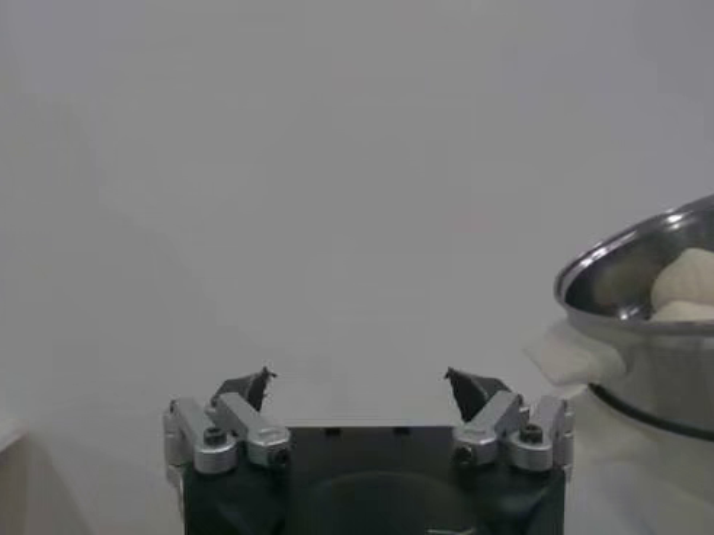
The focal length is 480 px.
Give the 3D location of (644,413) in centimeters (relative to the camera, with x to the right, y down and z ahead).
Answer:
(18.9, 9.6, 32.0)

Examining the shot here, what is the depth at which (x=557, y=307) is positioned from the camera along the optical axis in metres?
0.641

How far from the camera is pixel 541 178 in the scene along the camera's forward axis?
610mm

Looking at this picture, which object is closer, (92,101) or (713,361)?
(713,361)

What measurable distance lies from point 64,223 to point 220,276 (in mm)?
211

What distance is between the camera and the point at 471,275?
629 millimetres

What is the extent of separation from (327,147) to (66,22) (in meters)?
0.349

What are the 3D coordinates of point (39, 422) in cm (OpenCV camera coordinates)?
(-44.0, 21.5, 63.7)

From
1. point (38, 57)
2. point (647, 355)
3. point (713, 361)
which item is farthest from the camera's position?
point (38, 57)

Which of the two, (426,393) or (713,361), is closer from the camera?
(713,361)

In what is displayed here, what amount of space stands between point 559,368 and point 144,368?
520 mm

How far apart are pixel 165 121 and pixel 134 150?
0.054 m

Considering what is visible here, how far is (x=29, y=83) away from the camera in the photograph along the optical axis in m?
0.567

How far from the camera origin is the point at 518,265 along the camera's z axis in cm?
62.9

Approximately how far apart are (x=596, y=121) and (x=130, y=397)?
2.310 ft

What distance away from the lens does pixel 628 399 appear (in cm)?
33.1

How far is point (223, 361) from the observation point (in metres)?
0.634

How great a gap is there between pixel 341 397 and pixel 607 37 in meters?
0.559

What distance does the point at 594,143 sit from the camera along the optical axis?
1.986 feet

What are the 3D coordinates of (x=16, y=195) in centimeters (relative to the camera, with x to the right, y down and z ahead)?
(-43.6, -9.2, 58.8)

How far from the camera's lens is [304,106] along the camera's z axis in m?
0.584

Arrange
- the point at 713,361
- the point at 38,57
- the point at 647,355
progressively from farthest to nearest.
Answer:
the point at 38,57, the point at 647,355, the point at 713,361
